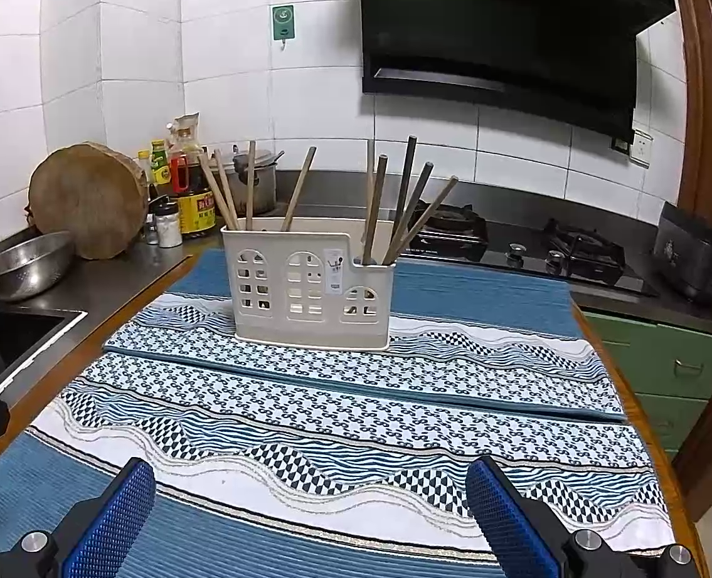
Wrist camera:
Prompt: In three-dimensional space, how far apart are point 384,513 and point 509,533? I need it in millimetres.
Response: 222 millimetres.

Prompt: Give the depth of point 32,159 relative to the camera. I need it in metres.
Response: 0.784 metres.

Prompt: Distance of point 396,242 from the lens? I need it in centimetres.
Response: 39.6 centimetres.

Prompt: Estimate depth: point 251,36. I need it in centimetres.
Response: 106.5 centimetres.

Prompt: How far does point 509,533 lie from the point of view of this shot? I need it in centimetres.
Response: 7.1 centimetres.

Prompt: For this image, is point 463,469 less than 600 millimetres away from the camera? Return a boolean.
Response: True

